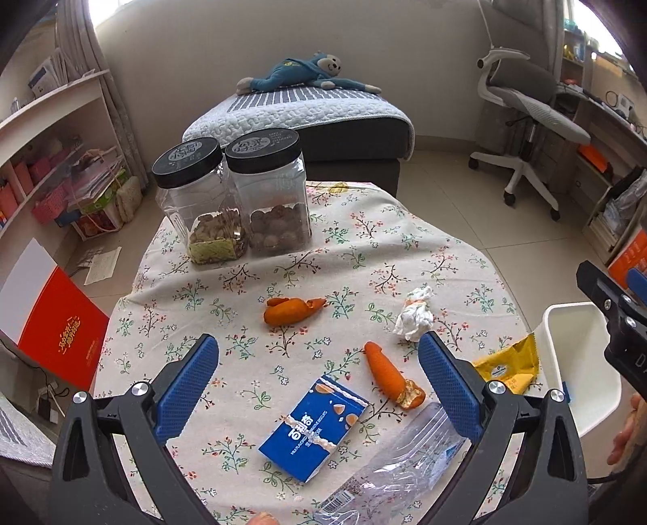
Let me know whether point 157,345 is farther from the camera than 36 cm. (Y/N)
N
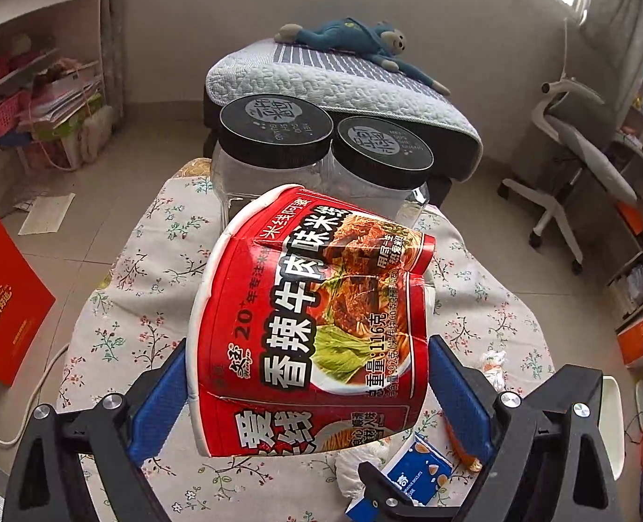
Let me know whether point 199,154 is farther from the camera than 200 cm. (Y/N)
N
